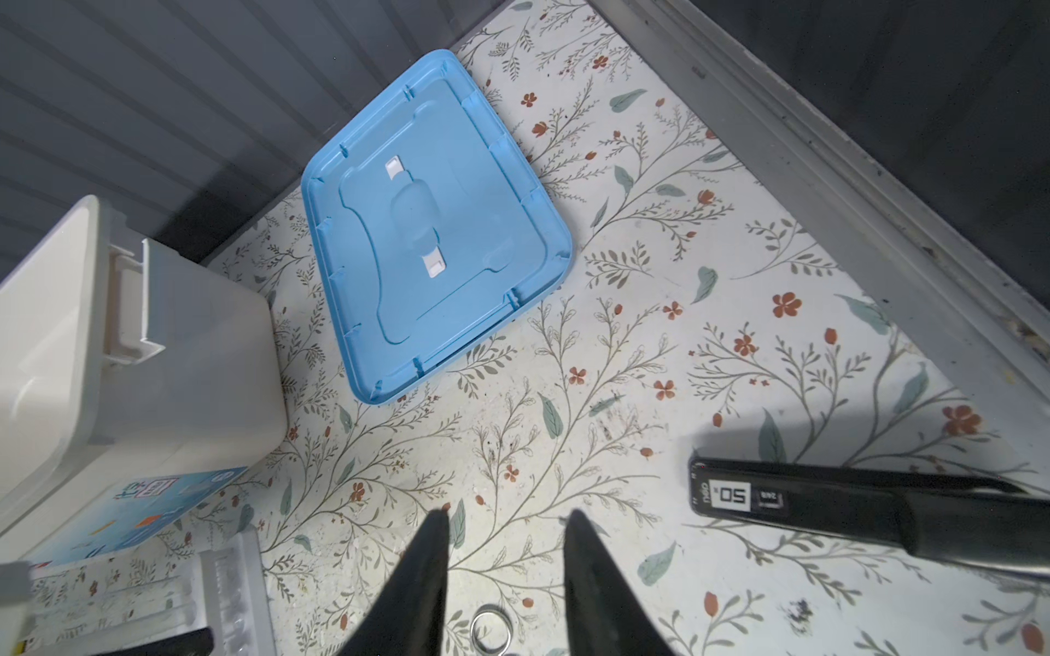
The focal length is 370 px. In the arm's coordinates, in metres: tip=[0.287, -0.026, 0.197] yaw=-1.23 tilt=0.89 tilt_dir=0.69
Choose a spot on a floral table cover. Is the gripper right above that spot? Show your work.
Floral table cover: at (709, 338)
Going straight down, the gripper lands at: (606, 486)
Gap right in the image ≈ 0.080 m
Gap up in the image ≈ 0.091 m
Image right, in the arm's axes = (cos(yaw), sin(yaw)) = (cos(-1.23), sin(-1.23)) = (0.334, -0.942)
Image up, in the arm's axes = (-sin(yaw), cos(yaw)) = (0.942, 0.334)
Move = gap right × image right + gap up × image up = 0.080 × (0.334, -0.942) + 0.091 × (0.942, 0.334) = (0.112, -0.045) m
Target = tip + move = (0.287, -0.026) + (0.112, -0.045) = (0.399, -0.071) m
Length of the move = √(0.112² + (-0.045)²) = 0.121 m
Lined up (within 0.02 m)? 0.121 ≥ 0.02, so no
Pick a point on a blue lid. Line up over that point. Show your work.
Blue lid: at (443, 240)
Going straight down, the gripper lands at: (606, 486)
Gap right in the image ≈ -0.137 m
Gap up in the image ≈ 0.210 m
Image right, in the arm's axes = (cos(yaw), sin(yaw)) = (cos(-1.23), sin(-1.23)) = (0.334, -0.942)
Image up, in the arm's axes = (-sin(yaw), cos(yaw)) = (0.942, 0.334)
Move = gap right × image right + gap up × image up = -0.137 × (0.334, -0.942) + 0.210 × (0.942, 0.334) = (0.152, 0.199) m
Target = tip + move = (0.287, -0.026) + (0.152, 0.199) = (0.439, 0.173) m
Length of the move = √(0.152² + 0.199²) = 0.250 m
Lined up before the move (within 0.02 m)? 0.250 ≥ 0.02, so no
